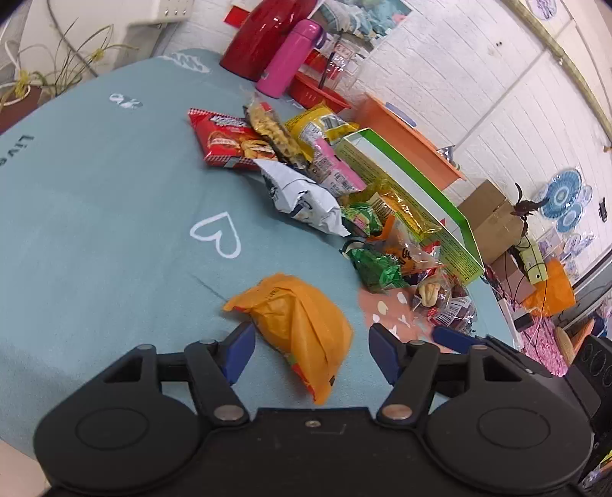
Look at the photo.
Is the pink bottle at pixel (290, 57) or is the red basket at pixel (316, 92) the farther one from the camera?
red basket
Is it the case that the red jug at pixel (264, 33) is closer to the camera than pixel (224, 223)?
no
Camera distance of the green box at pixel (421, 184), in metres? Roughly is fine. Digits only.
0.52
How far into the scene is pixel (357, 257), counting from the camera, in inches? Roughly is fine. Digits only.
11
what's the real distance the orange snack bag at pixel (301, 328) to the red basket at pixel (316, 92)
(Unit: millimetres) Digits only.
597
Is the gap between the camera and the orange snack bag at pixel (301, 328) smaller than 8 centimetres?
no
